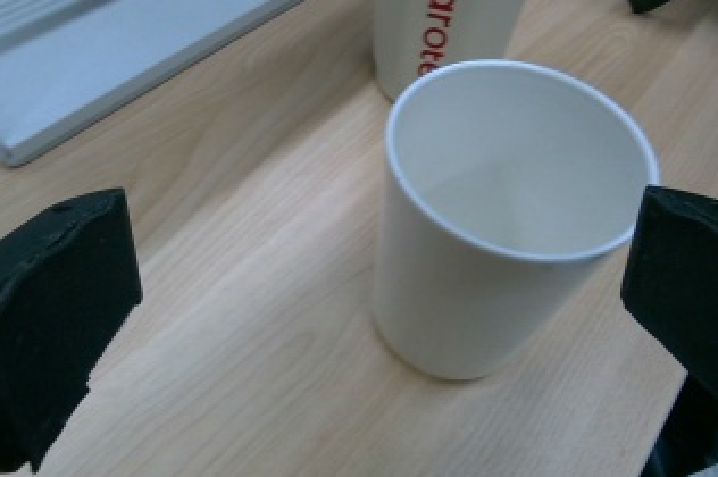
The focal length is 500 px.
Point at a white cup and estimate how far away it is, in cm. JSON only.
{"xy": [523, 171], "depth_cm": 18.1}
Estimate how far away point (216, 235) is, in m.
0.237
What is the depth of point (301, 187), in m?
0.255
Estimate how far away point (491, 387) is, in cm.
19.8
